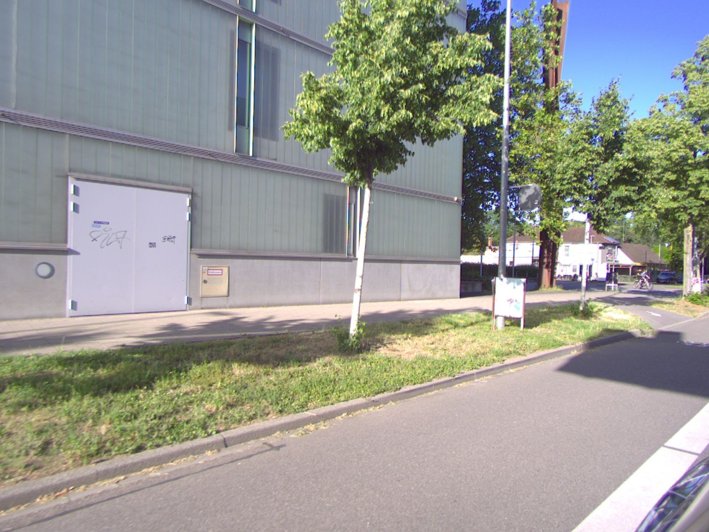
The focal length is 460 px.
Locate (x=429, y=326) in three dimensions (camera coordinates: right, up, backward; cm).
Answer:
(164, -128, -1032)

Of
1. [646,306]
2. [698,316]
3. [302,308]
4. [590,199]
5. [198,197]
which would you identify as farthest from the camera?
[646,306]

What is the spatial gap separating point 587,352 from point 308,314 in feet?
18.8

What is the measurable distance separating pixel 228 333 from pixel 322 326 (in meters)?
2.13

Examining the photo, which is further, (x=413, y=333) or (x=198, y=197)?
(x=198, y=197)

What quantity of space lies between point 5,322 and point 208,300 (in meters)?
4.21

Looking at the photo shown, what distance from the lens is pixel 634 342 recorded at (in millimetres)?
10322

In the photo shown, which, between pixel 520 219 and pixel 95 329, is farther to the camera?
pixel 520 219

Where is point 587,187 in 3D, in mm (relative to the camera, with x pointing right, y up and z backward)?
(6871, 2253, -14226)

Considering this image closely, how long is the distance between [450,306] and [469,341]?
19.7 ft

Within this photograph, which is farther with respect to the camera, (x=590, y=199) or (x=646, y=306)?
(x=646, y=306)

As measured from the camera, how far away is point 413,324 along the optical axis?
33.8ft

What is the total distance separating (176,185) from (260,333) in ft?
14.3

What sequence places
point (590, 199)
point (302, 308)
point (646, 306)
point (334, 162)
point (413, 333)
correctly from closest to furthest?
point (334, 162)
point (413, 333)
point (302, 308)
point (590, 199)
point (646, 306)

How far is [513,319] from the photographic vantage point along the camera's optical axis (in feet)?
40.0

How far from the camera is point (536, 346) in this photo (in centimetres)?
864

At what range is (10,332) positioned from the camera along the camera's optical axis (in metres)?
6.80

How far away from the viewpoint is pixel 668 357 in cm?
851

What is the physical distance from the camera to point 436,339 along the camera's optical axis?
8.62 m

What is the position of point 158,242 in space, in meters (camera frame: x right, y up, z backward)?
(-4.43, 0.51, -9.96)

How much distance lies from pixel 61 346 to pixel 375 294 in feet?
33.7

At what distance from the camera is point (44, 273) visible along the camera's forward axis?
8.38 metres

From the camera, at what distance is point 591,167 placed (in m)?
14.1
